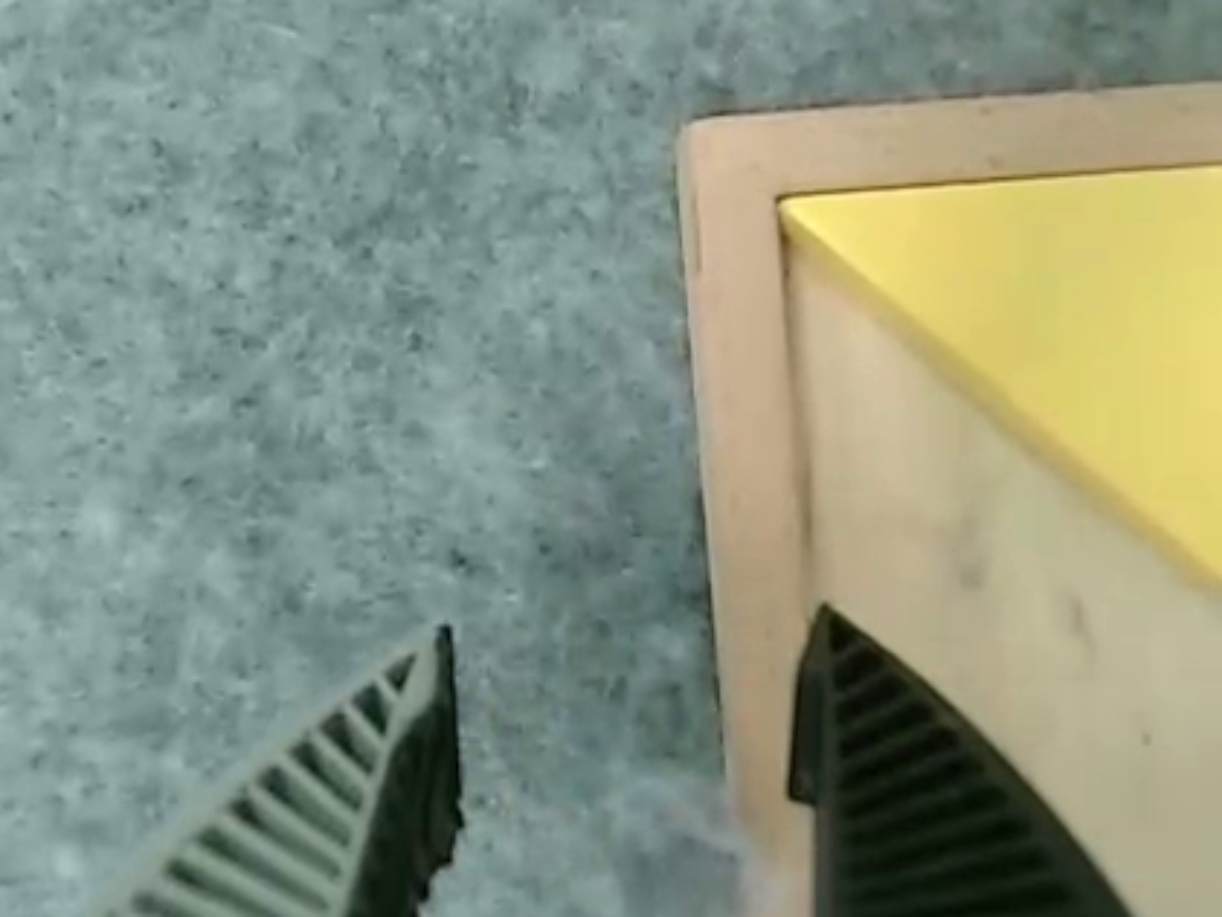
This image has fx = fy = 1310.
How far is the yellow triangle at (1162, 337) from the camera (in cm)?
15.3
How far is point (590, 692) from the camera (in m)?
0.159
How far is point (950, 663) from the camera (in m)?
0.158
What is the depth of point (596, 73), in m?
0.162
